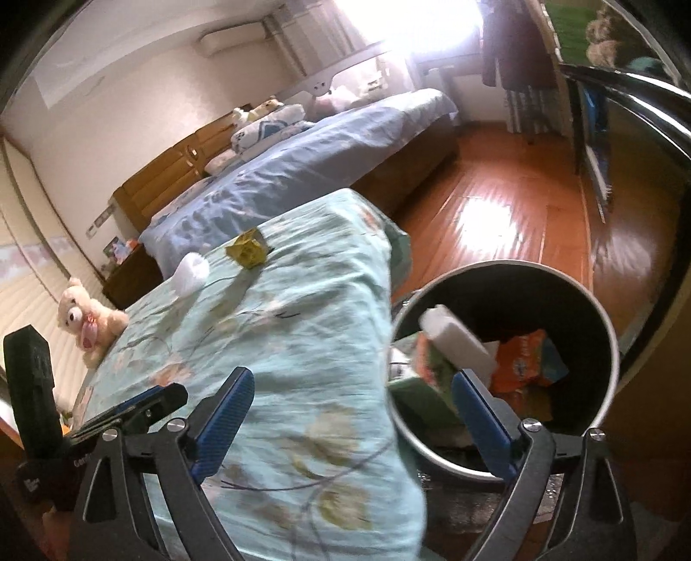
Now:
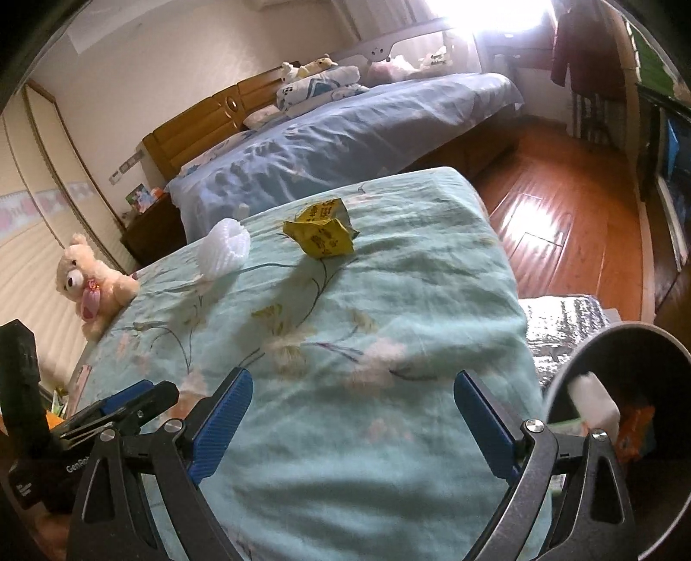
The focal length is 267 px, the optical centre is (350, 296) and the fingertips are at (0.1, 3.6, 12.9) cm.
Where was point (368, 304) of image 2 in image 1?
[272, 287]
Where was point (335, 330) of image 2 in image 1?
[252, 304]
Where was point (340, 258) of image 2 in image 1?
[260, 265]
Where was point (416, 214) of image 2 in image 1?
[309, 228]
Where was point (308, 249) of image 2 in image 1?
[241, 263]
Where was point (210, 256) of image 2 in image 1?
[181, 281]
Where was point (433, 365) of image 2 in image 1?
[297, 307]
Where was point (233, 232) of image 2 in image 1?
[196, 262]
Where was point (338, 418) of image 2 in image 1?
[249, 347]
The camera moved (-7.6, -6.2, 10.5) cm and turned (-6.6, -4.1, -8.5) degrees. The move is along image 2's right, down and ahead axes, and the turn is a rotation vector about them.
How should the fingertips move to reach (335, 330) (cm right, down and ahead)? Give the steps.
In image 1: (252, 304)
Lens distortion: small
Without the rotation = (252, 304) rotated by (6.6, 4.1, 8.5) degrees = (275, 260)
Disparity in y = 260 - 330 = -70 px
Pixels from centre = 260 - 296 = -36 px
Depth = (focal length * move down - pixels from centre * move ahead) / disparity = (267 * (-6.2) - (-36) * 10.5) / (-70) = (-1655.4 - (-378)) / (-70) = -1277.4 / (-70) = 18.2 cm
Right of the camera = (x - centre x) * depth / focal length = (335 - 350) * 18.2 / 267 = -1.0 cm
Down from the camera = (y - centre y) * depth / focal length = (330 - 296) * 18.2 / 267 = 2.3 cm
Offset = (right, down, depth) - fingertips = (-1.0, 2.3, 18.2) - (0.1, 3.6, 12.9) = (-1.1, -1.3, 5.3) cm
If I closed now, would that point be between the fingertips? no
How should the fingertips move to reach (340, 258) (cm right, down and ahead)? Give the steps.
In image 1: (260, 265)
Lens distortion: too large to triangulate
Depth: about 23.7 cm
Right of the camera = (x - centre x) * depth / focal length = (340 - 350) * 23.7 / 267 = -0.9 cm
Down from the camera = (y - centre y) * depth / focal length = (258 - 296) * 23.7 / 267 = -3.4 cm
Offset = (right, down, depth) - fingertips = (-0.9, -3.4, 23.7) - (0.1, 3.6, 12.9) = (-1.0, -7.0, 10.8) cm
If I closed now, would that point be between the fingertips? no
